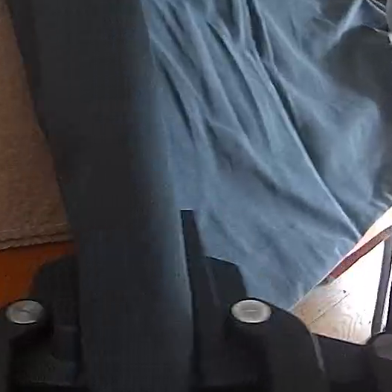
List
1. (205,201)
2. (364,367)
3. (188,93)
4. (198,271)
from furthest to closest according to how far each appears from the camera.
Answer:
(188,93) → (205,201) → (198,271) → (364,367)

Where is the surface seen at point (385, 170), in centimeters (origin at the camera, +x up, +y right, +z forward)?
(1.3, 13.0, 29.6)

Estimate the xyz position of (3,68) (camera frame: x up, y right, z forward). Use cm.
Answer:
(4.6, -7.2, 15.5)

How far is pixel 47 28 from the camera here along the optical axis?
94 mm

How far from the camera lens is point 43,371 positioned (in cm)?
7.3

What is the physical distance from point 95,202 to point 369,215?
0.684 ft

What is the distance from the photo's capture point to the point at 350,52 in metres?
0.333

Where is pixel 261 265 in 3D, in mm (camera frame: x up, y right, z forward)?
(-28, 26, 181)

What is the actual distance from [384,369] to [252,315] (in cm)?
2.7

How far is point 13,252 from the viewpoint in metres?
0.137

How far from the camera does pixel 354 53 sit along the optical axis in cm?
33.6

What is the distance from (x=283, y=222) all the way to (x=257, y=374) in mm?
134

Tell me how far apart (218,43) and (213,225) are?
109mm

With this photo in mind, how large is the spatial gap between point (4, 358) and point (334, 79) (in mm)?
295

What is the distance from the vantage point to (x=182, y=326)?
0.082m

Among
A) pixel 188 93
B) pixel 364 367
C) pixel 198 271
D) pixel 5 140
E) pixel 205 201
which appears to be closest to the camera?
pixel 364 367

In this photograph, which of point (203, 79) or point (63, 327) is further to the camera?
point (203, 79)

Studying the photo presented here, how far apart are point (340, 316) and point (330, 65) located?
683mm

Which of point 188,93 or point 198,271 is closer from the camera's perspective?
point 198,271

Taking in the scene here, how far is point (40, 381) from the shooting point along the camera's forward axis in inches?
2.81

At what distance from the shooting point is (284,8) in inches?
11.68

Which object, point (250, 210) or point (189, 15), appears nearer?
point (250, 210)

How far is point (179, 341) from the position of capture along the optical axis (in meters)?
0.080
